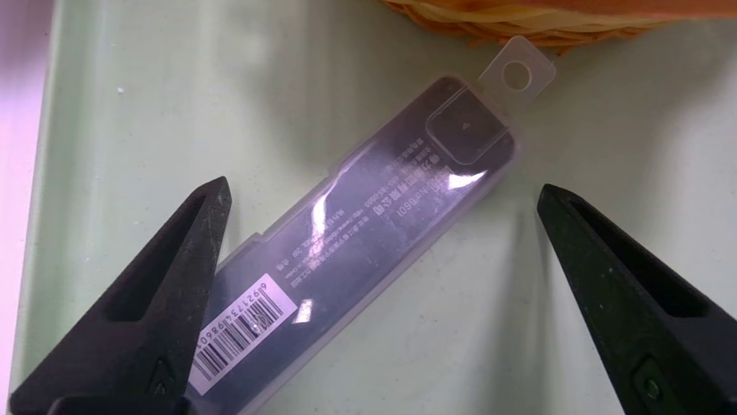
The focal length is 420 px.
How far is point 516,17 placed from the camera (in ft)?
0.325

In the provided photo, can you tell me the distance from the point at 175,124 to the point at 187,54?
1.01 inches

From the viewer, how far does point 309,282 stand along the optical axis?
11.6 cm

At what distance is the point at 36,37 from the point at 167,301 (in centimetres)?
12.7

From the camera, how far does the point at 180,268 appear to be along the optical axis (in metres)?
0.084

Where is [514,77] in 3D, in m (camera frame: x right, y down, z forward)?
(0.048, -0.043, 0.138)

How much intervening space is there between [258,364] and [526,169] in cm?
10.2

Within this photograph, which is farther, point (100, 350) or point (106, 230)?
point (106, 230)

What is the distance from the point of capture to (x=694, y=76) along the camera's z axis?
0.479 feet

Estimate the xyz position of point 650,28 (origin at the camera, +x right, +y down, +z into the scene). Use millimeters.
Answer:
(94, -60, 141)

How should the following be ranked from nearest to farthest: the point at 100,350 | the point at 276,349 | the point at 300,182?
the point at 100,350 → the point at 276,349 → the point at 300,182

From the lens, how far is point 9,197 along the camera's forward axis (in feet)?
0.425

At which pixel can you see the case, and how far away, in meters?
[354, 232], 0.119 meters

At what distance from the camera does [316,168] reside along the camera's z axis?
135mm

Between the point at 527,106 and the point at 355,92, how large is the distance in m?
0.058

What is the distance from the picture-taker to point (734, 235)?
13.6 centimetres

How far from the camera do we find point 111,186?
130 millimetres

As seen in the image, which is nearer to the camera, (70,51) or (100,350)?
(100,350)
